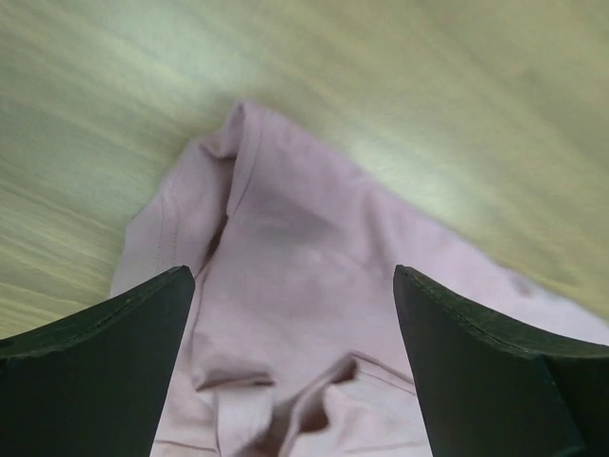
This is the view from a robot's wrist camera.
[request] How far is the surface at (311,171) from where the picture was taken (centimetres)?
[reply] 19.3 centimetres
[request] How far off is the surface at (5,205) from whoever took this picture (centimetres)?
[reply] 17.2 centimetres
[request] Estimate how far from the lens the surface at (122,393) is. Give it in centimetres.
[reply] 9.6 centimetres
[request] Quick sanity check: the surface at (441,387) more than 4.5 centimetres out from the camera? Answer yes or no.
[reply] yes
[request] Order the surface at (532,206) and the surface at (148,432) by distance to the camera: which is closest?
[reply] the surface at (148,432)
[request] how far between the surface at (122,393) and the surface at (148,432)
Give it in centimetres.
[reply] 2.4 centimetres
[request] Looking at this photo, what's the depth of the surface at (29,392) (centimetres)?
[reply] 6.5 centimetres
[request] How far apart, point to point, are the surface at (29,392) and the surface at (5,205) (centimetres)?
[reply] 14.7 centimetres
